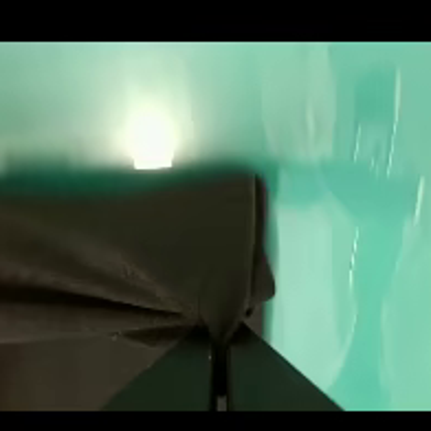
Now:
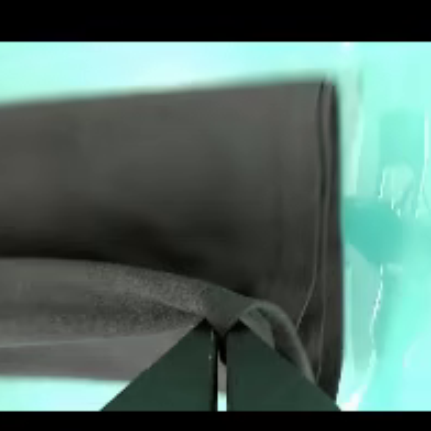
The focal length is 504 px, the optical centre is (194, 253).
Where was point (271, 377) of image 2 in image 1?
on the gripper
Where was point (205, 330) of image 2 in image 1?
on the gripper
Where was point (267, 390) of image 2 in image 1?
on the gripper
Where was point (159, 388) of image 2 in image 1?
on the gripper
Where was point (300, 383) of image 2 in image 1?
on the gripper
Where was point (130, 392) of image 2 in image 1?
on the gripper
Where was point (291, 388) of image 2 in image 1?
on the gripper
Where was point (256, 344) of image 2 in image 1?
on the gripper
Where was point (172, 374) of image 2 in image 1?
on the gripper
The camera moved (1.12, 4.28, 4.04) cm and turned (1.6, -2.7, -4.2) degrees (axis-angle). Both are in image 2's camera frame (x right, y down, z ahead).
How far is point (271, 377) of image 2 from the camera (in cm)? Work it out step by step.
In image 1: it moves with the camera, so can't triangulate
Depth: about 12.1 cm
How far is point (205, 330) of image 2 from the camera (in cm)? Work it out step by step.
In image 1: it moves with the camera, so can't triangulate
Depth: about 15.2 cm
